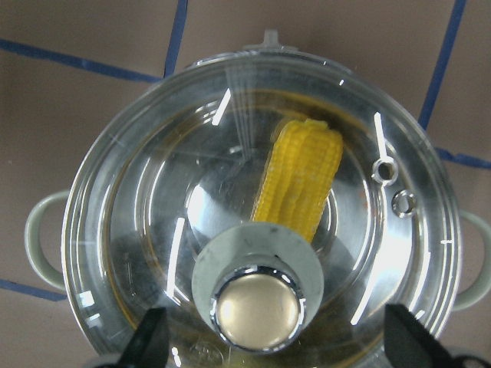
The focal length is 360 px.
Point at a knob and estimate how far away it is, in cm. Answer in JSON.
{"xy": [257, 311], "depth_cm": 15.9}
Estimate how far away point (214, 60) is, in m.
0.199
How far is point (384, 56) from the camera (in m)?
0.322
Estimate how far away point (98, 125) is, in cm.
34.1
